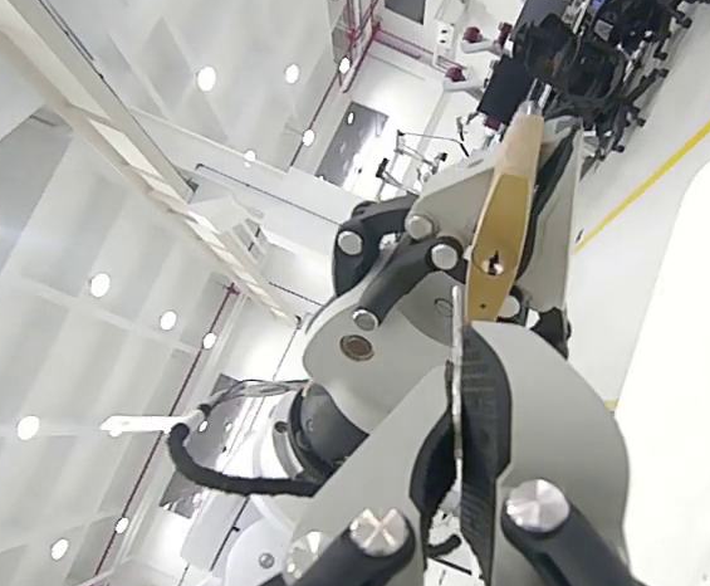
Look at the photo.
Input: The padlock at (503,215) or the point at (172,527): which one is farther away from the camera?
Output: point at (172,527)
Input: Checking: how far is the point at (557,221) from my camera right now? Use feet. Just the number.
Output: 0.7
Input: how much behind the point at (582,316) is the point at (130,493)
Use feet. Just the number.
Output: 12.8
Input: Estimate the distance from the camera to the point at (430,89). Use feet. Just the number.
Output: 25.4
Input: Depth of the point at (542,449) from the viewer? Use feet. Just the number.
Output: 0.3
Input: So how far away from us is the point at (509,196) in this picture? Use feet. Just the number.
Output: 0.6
